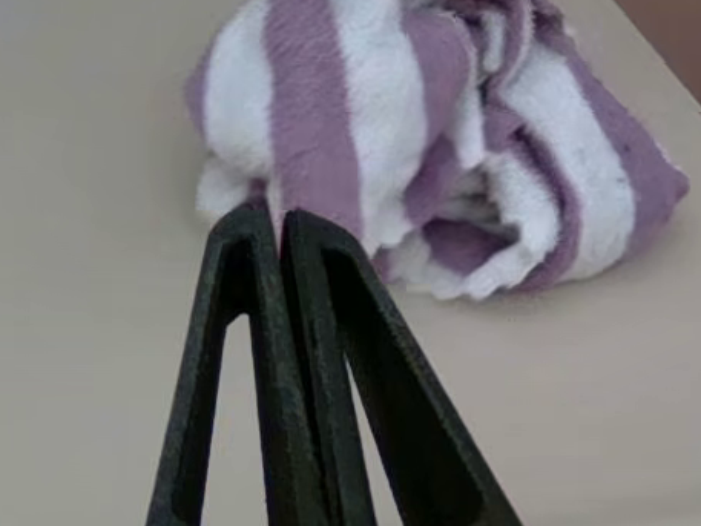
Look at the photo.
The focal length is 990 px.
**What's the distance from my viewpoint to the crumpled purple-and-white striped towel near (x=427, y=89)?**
Around 0.285 m.

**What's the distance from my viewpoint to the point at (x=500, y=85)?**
Around 0.312 m.

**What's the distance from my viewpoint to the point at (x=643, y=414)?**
Around 0.292 m.

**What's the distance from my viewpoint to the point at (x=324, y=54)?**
Around 0.273 m.

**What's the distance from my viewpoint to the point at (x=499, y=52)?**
Around 0.309 m.

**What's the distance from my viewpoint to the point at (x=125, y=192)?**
Around 0.336 m.

